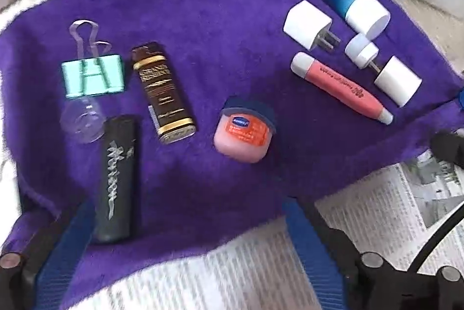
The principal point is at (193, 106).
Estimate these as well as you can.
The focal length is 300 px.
### What would the coordinates of the small Vaseline jar be in the camera's reference frame (x right, y down, z forward), in centimetres?
(3.2, 0.6, 17.6)

### What is the camera-relative position of the pink tube, in centimetres, with the axes x right, y down, z forward?
(8.5, -3.8, 20.8)

